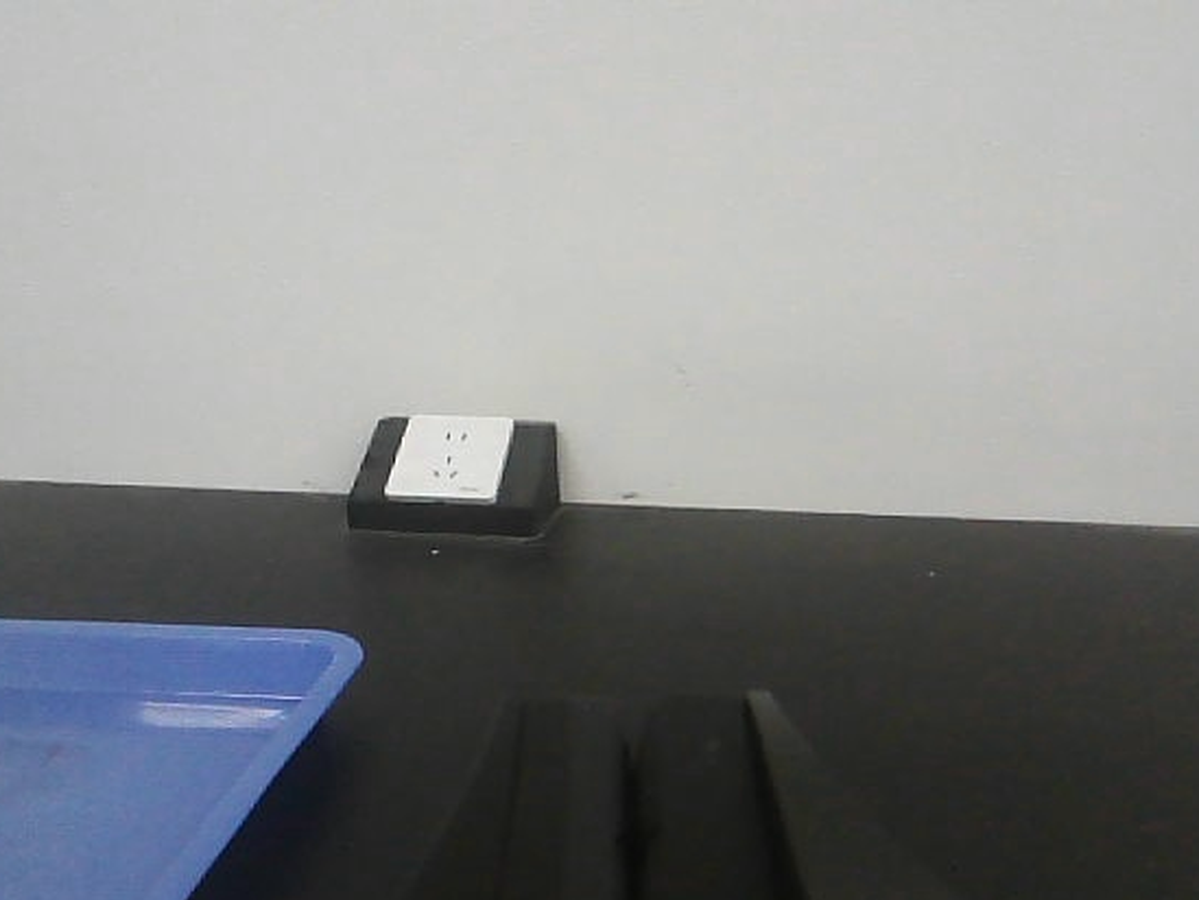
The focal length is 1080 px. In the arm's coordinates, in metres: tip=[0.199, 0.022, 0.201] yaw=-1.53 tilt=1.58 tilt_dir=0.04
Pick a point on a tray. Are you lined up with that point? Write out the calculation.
Tray: pixel (134, 765)
Spot straight below the gripper: below the image
Error right in the image ≈ -0.227 m
Error up in the image ≈ 0.319 m
Image right, in the arm's axes = (cos(yaw), sin(yaw)) = (cos(-1.53), sin(-1.53)) = (0.041, -0.999)
Image up, in the arm's axes = (-sin(yaw), cos(yaw)) = (0.999, 0.041)
Move = error right × image right + error up × image up = -0.227 × (0.041, -0.999) + 0.319 × (0.999, 0.041) = (0.309, 0.240) m
Target = tip + move = (0.199, 0.022) + (0.309, 0.240) = (0.508, 0.262) m
Distance to move = √(0.309² + 0.240²) = 0.391 m
Lined up (within 0.02 m)? 0.391 ≥ 0.02, so no
